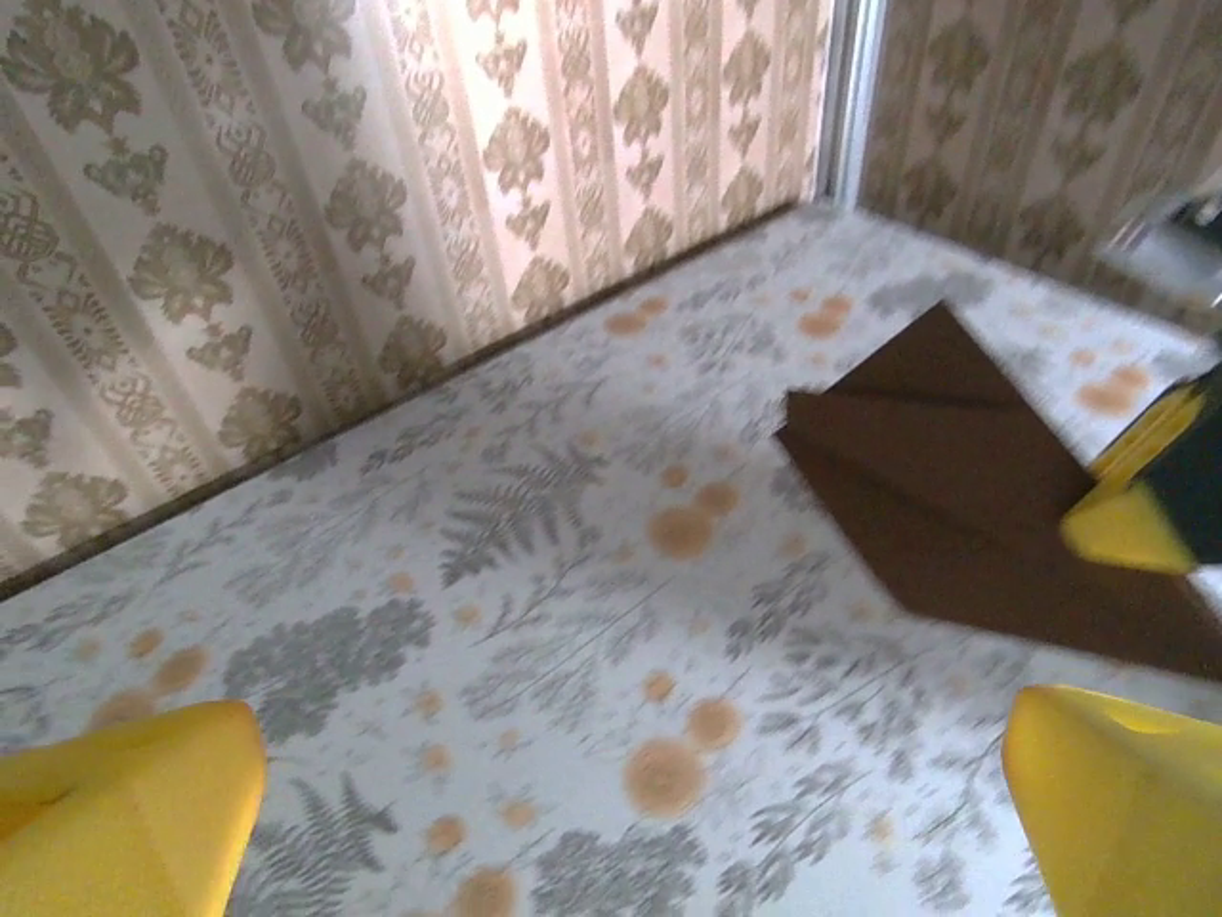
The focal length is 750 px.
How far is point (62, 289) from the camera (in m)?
0.477
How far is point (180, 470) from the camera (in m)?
0.585
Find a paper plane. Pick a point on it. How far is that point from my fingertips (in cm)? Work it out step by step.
Where the fingertips would meet: pixel (631, 731), depth ≈ 9.4 cm
Paper plane: pixel (974, 488), depth ≈ 28.6 cm
Forward = object depth - fingertip depth = 28.6 - 9.4 = 19.2 cm
Right of the fingertips ≈ 13.6 cm
Down from the fingertips ≈ -2.3 cm
Straight-line distance = √(forward² + right² + down²) = √(19.2² + 13.6² + (-2.3)²) = 23.6 cm
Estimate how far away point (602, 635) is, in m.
0.465
